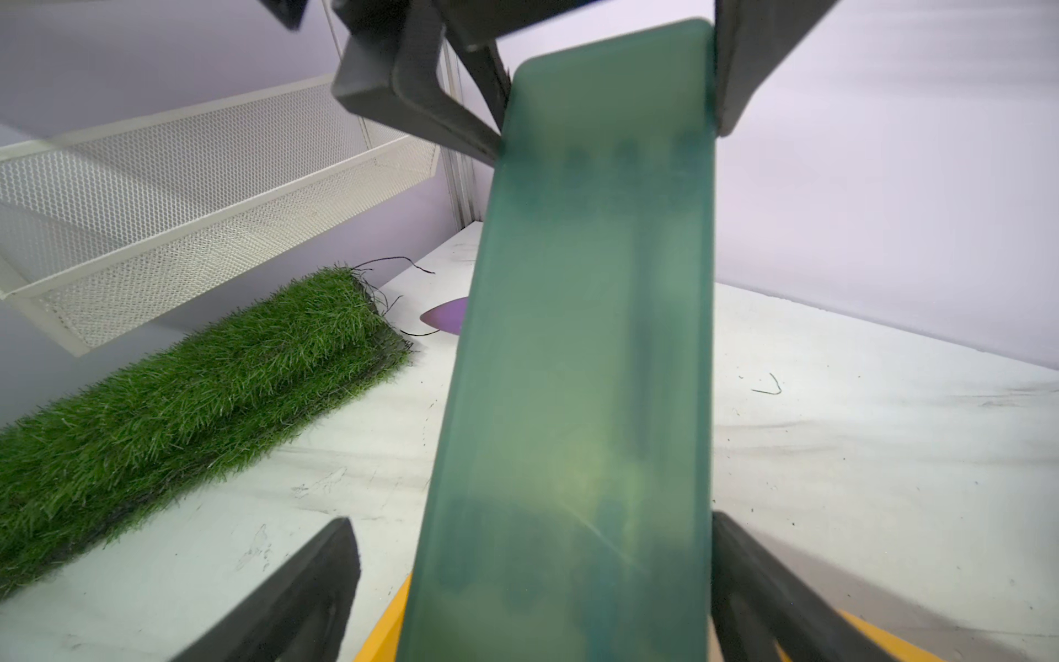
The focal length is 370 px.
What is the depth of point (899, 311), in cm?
38.9
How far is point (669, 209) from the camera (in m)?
0.101
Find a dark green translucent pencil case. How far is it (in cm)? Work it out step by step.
Position in the image: (578, 372)
Opposite edges: (459, 339), (712, 341)
Apparent size = sqrt((712 - 459)^2 + (341 - 339)^2) = 253 px
True size: about 6.7 cm
Depth = focal length * true size / apparent size = 370 * 6.7 / 253 = 9.8 cm
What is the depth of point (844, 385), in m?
0.327
